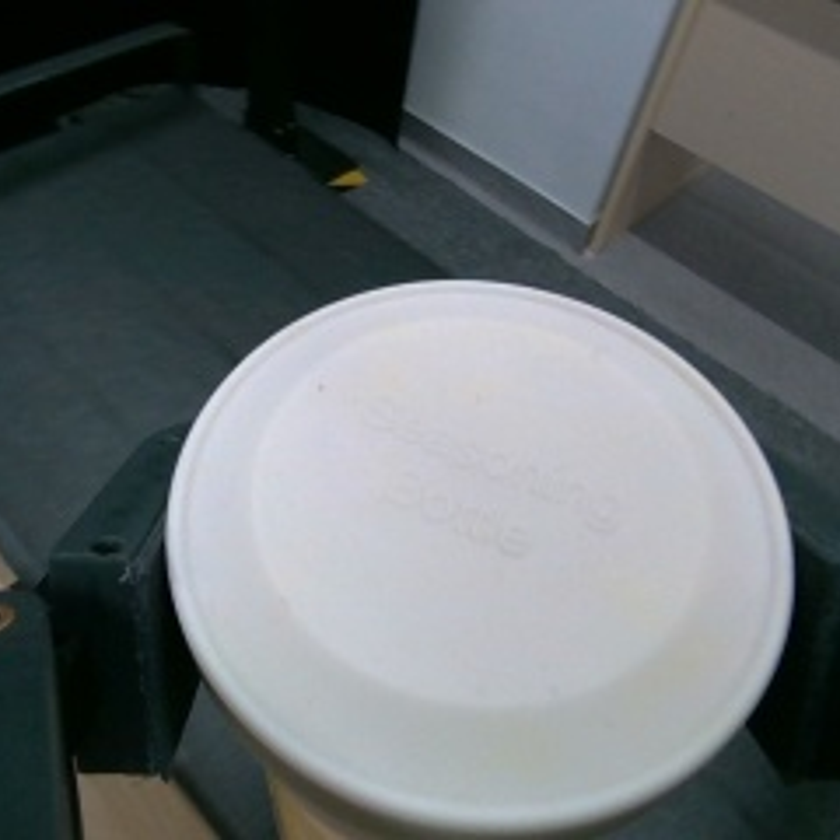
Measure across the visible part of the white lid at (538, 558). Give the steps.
True size ≈ 6.0 cm
Edges: (169, 558), (792, 558)
Size in pixels = 792 - 169 = 623 px
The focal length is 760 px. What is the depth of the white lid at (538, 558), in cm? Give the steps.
Depth = focal length · true size / size in pixels = 760 · 6.0 / 623 = 7.3 cm
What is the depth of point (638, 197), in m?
1.94
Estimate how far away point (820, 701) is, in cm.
7.7
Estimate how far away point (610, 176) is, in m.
1.84
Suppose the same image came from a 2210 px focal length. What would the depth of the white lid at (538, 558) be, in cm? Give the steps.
Depth = focal length · true size / size in pixels = 2210 · 6.0 / 623 = 21.3 cm
